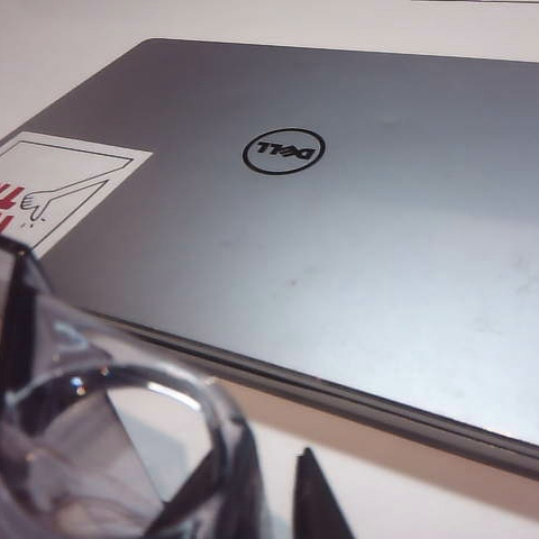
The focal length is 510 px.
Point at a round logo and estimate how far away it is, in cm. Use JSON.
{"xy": [289, 151], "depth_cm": 24.4}
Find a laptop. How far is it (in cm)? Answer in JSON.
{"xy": [409, 244], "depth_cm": 19.1}
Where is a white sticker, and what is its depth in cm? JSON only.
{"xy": [29, 191], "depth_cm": 24.3}
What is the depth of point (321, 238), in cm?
19.8
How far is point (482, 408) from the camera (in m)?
0.142
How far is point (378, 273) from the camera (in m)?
0.182
